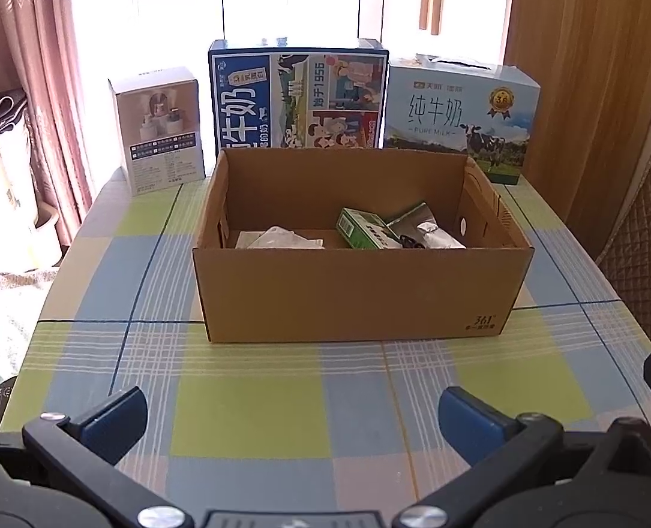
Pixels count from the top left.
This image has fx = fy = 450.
measured depth of the spot at <32, 108> = 128.9 centimetres
white appliance box in view = yes
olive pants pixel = no olive pants in view
the tall blue milk carton at <299, 102> camera depth = 67.7 centimetres
open brown cardboard box (x, y) = <362, 284>
sensor-to-spot at <39, 88> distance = 123.3 centimetres
